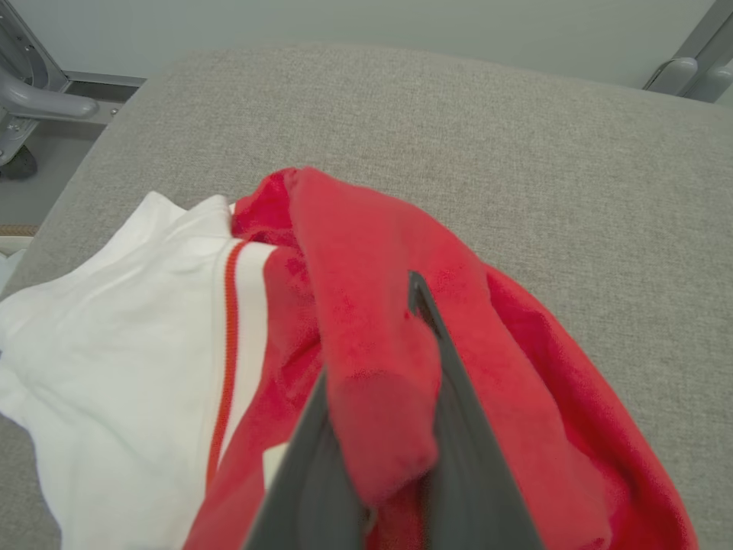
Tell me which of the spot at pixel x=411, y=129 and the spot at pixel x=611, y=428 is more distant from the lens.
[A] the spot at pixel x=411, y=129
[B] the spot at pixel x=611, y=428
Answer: A
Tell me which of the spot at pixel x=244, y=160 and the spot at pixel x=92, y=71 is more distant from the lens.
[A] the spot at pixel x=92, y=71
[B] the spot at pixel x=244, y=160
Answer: A
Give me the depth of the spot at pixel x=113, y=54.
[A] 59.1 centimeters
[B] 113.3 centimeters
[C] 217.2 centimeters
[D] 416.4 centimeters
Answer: A
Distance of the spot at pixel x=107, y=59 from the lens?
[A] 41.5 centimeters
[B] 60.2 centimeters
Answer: B
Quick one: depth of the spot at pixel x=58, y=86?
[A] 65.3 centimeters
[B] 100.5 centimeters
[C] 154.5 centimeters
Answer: A
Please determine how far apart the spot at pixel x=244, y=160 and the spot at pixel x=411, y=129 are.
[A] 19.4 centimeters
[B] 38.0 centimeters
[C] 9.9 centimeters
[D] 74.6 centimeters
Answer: C
